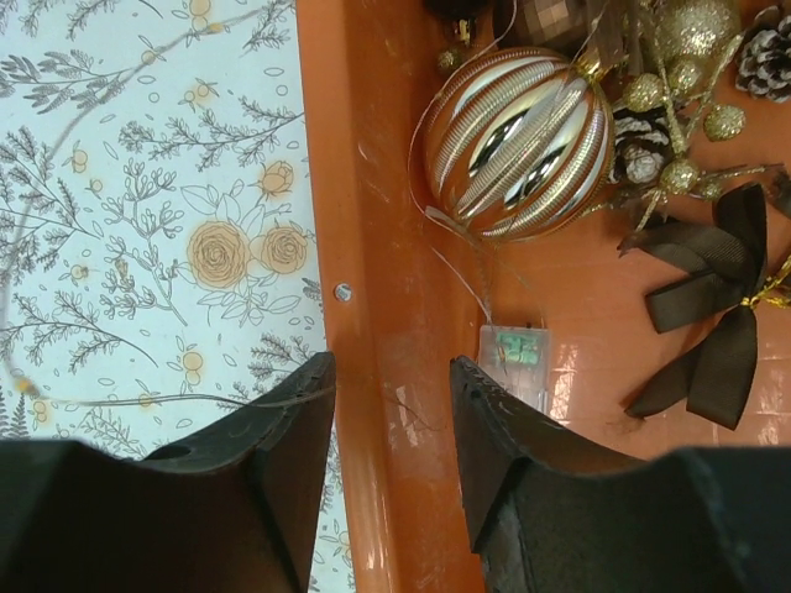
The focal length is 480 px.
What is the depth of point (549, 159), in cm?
16.7
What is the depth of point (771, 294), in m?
0.204
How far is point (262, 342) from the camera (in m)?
0.275
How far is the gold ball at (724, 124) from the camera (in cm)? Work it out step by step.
Physical size: about 1.3 cm
Endpoints: (724, 105), (724, 140)
Apparent size = 140 - 105 = 35 px
Distance = focal length * physical size / apparent size = 480 * 1.3 / 35 = 17.8 cm
